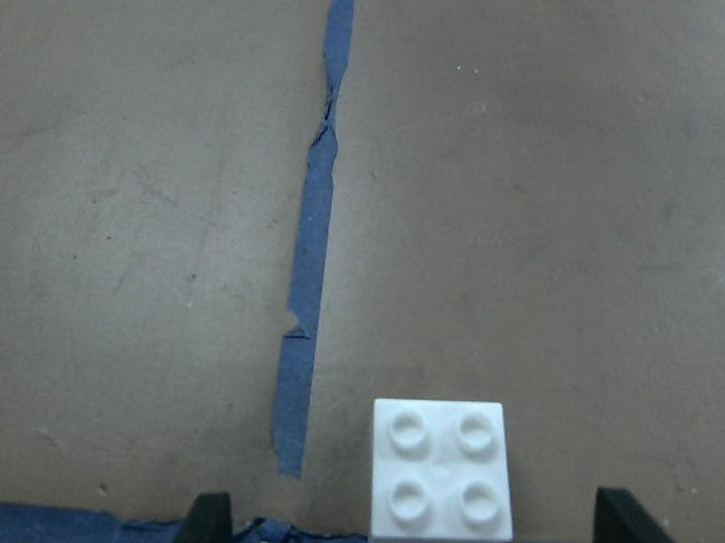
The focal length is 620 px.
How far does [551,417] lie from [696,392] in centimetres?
4.2

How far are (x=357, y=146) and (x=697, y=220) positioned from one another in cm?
11.4

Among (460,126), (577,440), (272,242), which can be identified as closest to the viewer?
(577,440)

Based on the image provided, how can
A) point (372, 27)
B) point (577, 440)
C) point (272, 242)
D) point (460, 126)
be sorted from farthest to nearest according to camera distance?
point (372, 27) > point (460, 126) > point (272, 242) > point (577, 440)

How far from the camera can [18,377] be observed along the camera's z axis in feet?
0.575

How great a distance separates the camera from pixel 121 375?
0.176 metres

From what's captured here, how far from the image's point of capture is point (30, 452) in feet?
0.542

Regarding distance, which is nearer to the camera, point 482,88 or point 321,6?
point 482,88

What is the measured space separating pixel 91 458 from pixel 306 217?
0.307 feet

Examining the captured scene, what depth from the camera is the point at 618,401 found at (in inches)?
6.79

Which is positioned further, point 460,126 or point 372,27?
point 372,27

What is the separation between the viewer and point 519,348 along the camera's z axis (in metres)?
0.180

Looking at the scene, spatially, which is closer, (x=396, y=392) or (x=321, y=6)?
(x=396, y=392)

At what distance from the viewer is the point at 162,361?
17.8cm

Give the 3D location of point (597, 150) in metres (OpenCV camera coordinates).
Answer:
(0.081, -0.042, 0.214)

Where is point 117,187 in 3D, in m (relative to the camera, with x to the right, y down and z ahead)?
(-0.081, -0.028, 0.206)

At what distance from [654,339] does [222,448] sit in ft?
0.416

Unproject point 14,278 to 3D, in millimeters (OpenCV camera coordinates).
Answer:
(-106, 2, 190)

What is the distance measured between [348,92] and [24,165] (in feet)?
0.373

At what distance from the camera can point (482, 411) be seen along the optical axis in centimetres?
15.0

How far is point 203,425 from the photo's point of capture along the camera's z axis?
0.169 metres

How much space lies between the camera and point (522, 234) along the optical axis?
198 mm

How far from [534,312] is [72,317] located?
0.137m
